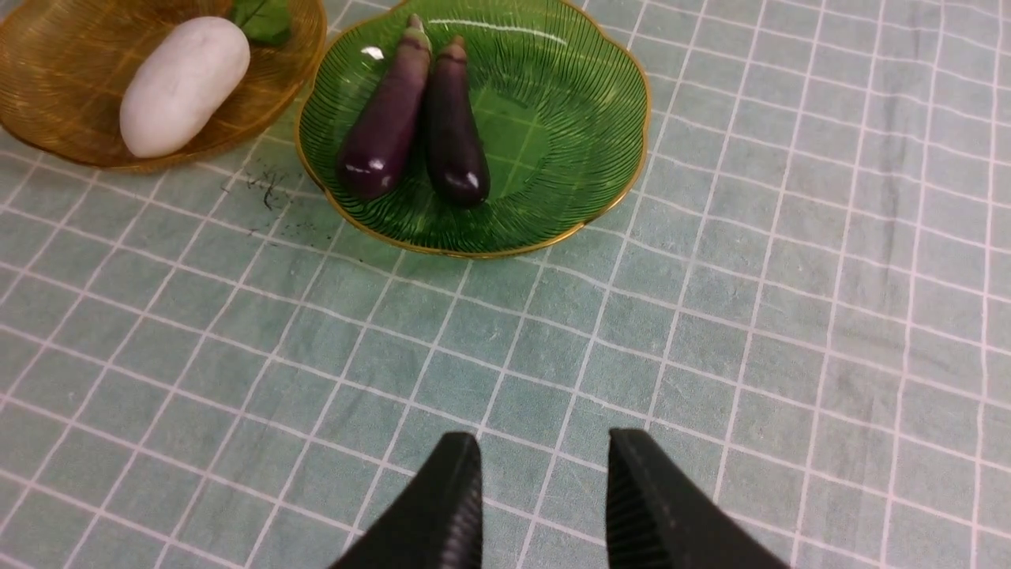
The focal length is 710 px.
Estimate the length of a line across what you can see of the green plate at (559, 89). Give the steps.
Actual size ≈ 24.5 cm
Opposite edges: (296, 128), (647, 128)
Size in the image = 647 - 296 = 351 px
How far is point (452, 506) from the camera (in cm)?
9.0
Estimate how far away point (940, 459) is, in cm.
42.8
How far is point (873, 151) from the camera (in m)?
0.539
